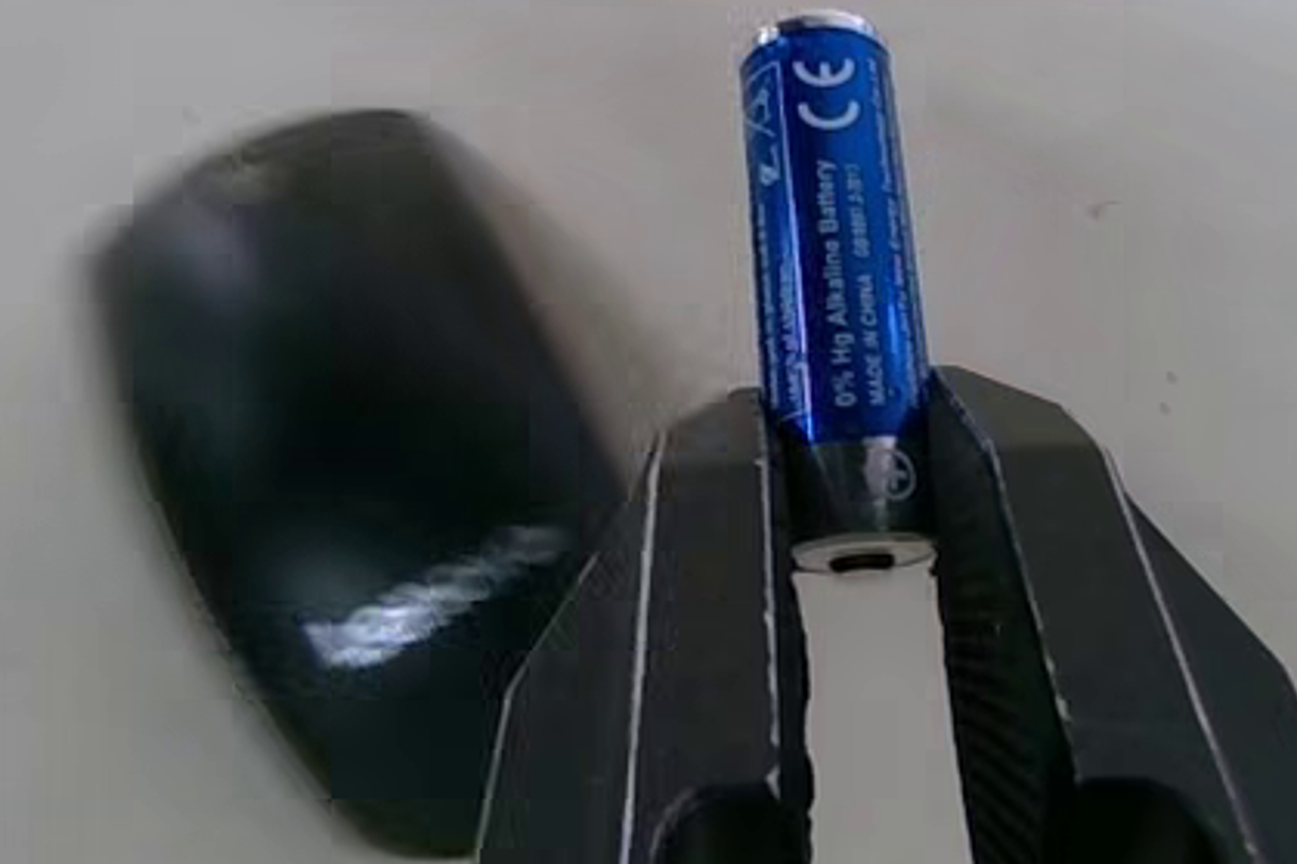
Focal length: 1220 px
| the battery at (828, 230) physical width | 0.5 inches |
